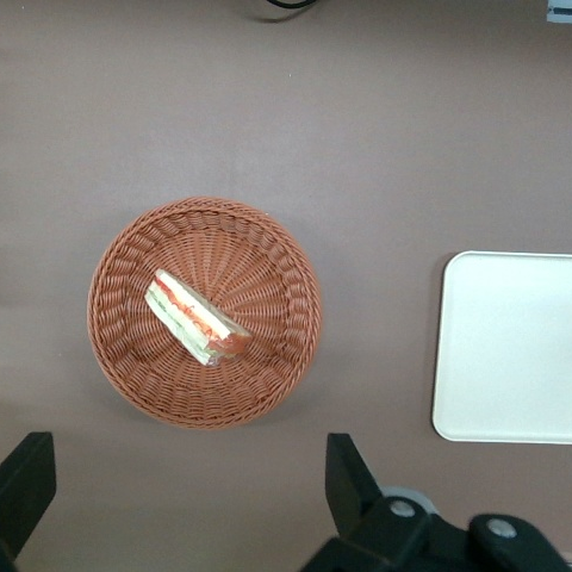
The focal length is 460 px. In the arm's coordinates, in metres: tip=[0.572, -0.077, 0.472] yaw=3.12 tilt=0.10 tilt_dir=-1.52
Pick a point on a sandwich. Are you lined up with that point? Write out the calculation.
Sandwich: at (197, 319)
Where the gripper would land: (219, 317)
Error right in the picture ~ -0.025 m
Error up in the picture ~ -0.002 m
Picture right, in the arm's axes = (cos(yaw), sin(yaw)) = (cos(3.12), sin(3.12)) = (-1.000, 0.022)
Picture up, in the arm's axes = (-sin(yaw), cos(yaw)) = (-0.022, -1.000)
Move = error right * picture right + error up * picture up = -0.025 * (-1.000, 0.022) + (-0.002) * (-0.022, -1.000) = (0.025, 0.001) m
Goal = tip + move = (0.572, -0.077) + (0.025, 0.001) = (0.597, -0.076) m
Length of the move = sqrt(0.025**2 + 0.001**2) = 0.025 m
Lined up (within 0.02 m)? 0.025 >= 0.02, so no
